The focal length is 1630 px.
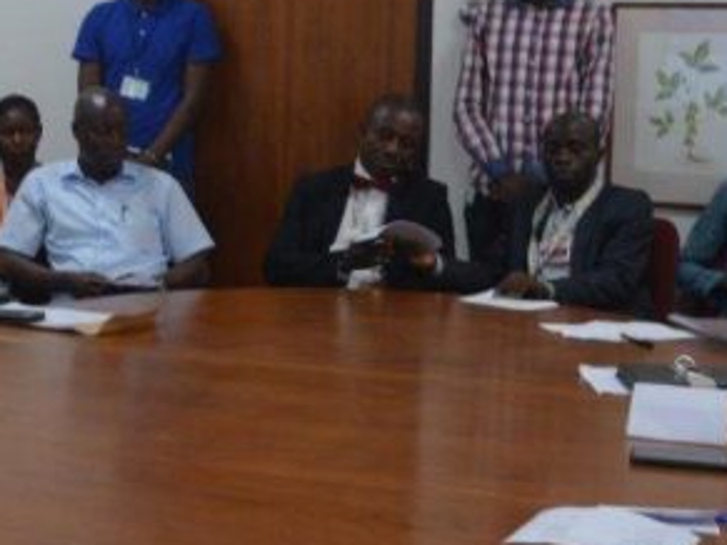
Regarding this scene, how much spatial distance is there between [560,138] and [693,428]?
2.18m

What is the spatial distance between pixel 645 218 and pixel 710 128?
119cm

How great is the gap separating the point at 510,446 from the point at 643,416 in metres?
0.28

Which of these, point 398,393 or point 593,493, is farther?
point 398,393

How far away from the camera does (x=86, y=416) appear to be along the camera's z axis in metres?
2.56

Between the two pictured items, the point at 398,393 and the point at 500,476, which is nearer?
the point at 500,476

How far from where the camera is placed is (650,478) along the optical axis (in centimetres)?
235

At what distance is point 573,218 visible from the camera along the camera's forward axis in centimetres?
478

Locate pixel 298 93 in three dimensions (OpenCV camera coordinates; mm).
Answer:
(-246, -676, 6192)

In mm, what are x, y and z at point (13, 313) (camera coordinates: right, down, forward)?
(-768, 91, 3543)

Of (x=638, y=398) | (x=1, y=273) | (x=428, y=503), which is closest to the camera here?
(x=428, y=503)

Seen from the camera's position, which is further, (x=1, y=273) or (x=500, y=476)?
(x=1, y=273)

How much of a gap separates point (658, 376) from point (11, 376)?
1.18 metres

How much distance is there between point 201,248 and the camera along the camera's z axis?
5.07 metres

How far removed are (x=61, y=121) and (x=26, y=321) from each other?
3192 millimetres

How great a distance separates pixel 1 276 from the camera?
4974 mm

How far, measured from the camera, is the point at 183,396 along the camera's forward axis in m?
2.80

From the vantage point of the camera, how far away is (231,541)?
6.24 feet

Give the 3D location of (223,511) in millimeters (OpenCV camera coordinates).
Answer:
(-175, 298, 2039)

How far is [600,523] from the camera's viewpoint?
2.02 m

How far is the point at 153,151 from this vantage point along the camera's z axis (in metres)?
5.91

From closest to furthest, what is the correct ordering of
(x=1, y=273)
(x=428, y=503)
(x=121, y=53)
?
(x=428, y=503) < (x=1, y=273) < (x=121, y=53)

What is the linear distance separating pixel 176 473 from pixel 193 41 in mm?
4015
